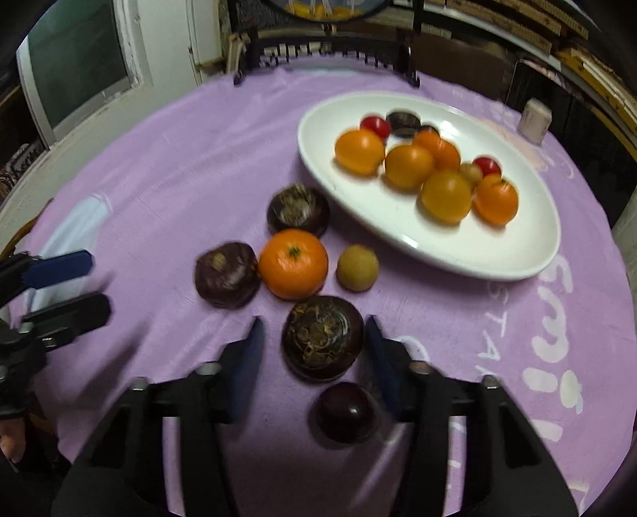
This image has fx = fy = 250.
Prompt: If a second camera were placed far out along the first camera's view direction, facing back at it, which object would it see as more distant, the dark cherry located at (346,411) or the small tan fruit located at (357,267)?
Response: The dark cherry

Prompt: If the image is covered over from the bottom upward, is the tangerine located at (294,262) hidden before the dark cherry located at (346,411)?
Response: No

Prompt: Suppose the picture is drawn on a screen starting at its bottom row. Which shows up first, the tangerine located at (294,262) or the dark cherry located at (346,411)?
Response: The dark cherry

